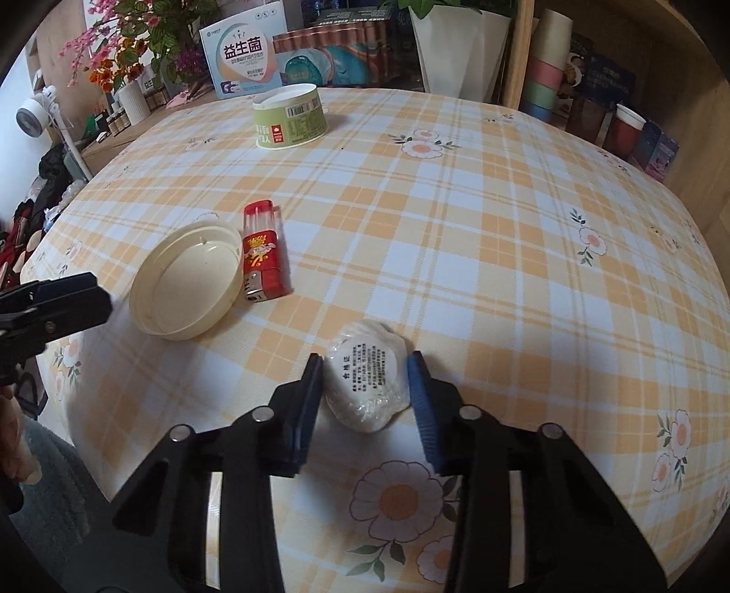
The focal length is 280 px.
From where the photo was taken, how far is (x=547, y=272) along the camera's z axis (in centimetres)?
15.7

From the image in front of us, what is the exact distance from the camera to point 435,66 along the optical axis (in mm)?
346

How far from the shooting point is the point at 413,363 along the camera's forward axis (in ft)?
0.37

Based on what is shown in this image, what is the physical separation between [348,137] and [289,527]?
0.32 meters

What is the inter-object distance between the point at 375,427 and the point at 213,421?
81 millimetres

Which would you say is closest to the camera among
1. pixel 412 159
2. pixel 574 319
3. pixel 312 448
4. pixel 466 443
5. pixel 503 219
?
pixel 466 443

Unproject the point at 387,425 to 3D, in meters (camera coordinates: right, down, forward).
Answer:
(0.009, 0.059, 0.115)

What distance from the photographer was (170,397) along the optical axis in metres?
0.12

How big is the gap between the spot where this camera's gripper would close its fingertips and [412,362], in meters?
0.03

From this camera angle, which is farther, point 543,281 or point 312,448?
point 543,281

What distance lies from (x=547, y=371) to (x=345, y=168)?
214mm

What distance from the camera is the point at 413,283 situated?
0.16 meters

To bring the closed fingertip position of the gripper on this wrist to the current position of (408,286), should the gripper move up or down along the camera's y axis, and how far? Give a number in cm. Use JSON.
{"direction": "up", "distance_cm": 4.0}

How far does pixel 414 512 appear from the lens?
92mm

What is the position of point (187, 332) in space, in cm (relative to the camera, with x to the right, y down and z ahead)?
(-9.9, 2.2, 13.2)

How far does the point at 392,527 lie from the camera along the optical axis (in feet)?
0.29

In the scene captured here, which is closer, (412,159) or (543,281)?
(543,281)

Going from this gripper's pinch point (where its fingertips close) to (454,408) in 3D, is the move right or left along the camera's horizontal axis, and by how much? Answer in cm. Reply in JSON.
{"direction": "right", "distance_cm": 2.8}

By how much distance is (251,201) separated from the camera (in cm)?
20.8

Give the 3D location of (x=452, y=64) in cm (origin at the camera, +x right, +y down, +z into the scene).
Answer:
(14.0, -36.7, 32.6)

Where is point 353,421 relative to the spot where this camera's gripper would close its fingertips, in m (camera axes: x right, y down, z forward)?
(-0.006, 0.018, -0.019)

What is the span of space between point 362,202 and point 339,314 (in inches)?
3.66

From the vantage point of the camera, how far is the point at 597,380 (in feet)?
0.38

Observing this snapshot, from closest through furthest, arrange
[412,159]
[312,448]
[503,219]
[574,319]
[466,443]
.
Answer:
[466,443]
[312,448]
[574,319]
[503,219]
[412,159]

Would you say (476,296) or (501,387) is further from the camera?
(476,296)

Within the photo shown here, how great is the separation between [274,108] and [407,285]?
22.3 centimetres

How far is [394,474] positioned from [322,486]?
32 millimetres
